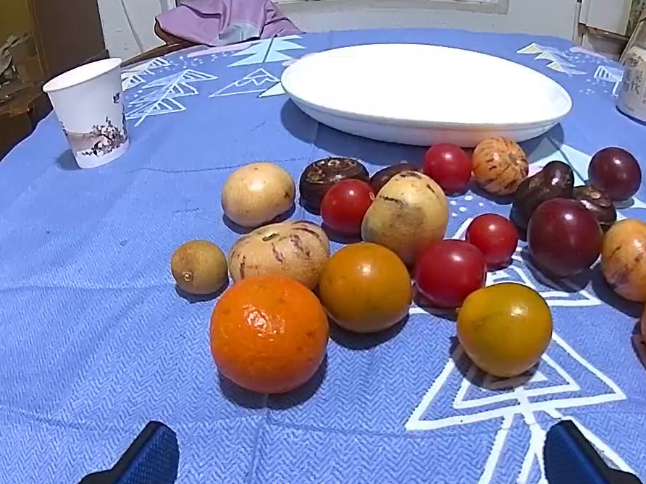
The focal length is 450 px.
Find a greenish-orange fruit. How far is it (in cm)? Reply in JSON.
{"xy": [503, 328], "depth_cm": 15.7}
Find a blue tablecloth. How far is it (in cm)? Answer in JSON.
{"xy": [27, 347], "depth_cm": 18.3}
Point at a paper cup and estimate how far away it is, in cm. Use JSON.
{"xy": [87, 112], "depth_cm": 29.2}
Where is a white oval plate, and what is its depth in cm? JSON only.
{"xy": [425, 89], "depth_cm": 40.6}
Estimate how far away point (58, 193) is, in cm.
29.2
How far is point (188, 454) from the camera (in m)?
0.148
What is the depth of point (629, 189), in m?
0.261
